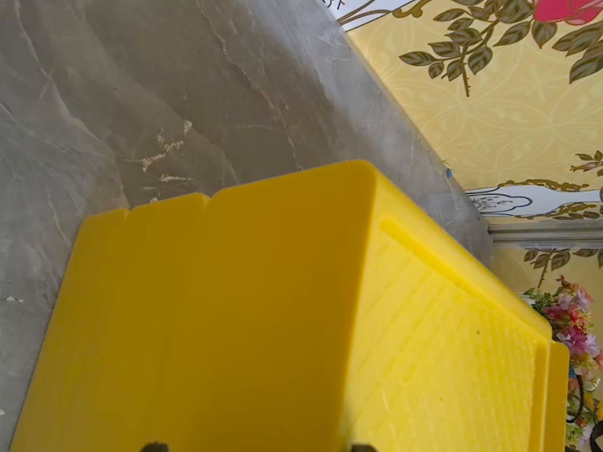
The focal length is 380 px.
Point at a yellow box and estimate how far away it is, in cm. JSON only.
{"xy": [275, 321], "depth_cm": 10.0}
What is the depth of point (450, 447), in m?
0.129
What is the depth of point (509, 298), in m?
0.168
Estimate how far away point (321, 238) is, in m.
0.098
